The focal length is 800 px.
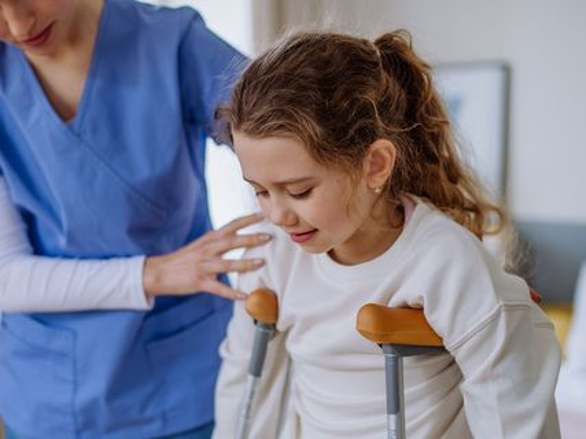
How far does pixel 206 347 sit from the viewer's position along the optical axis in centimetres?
109

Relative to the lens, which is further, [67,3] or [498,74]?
[498,74]

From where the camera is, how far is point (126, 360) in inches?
40.6

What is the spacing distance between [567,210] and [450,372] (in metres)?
2.05

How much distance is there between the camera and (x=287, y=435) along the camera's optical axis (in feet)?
3.20

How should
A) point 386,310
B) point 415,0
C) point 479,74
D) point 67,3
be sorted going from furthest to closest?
point 479,74
point 415,0
point 67,3
point 386,310

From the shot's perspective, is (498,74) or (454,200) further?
(498,74)

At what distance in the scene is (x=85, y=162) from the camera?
100cm

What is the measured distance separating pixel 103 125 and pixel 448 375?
52 cm

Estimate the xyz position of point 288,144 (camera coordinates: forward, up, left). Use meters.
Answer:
(0.77, 0.07, 0.00)

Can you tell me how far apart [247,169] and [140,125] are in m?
0.26

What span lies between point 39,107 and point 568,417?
1.80 metres

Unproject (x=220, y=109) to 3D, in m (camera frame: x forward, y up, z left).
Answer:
(0.88, 0.12, 0.08)

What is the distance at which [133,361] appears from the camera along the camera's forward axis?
3.40 ft

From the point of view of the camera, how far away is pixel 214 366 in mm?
1093

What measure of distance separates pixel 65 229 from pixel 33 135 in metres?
0.13

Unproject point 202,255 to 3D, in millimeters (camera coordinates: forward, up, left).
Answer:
(929, -42, 106)

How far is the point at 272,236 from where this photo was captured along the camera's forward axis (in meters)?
0.95

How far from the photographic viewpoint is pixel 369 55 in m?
0.81

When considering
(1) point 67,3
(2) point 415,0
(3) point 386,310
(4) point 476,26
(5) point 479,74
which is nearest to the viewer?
(3) point 386,310

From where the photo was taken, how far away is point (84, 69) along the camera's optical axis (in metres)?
1.02

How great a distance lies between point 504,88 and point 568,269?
2.30ft

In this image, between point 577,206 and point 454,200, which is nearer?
point 454,200
